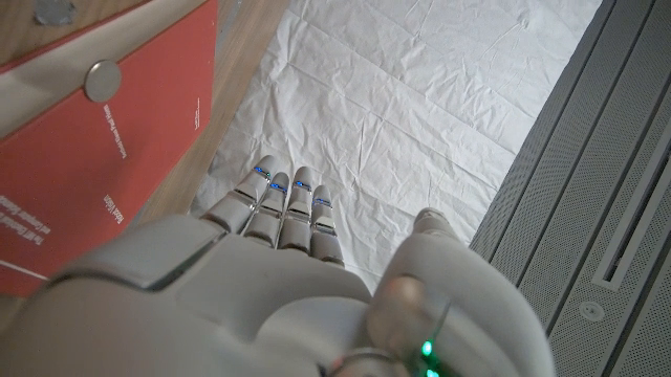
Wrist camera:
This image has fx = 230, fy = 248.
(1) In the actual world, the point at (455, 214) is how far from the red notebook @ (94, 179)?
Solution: Approx. 83.5 cm.
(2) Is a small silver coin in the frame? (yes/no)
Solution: Yes.
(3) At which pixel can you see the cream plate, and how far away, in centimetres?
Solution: I can't see the cream plate here.
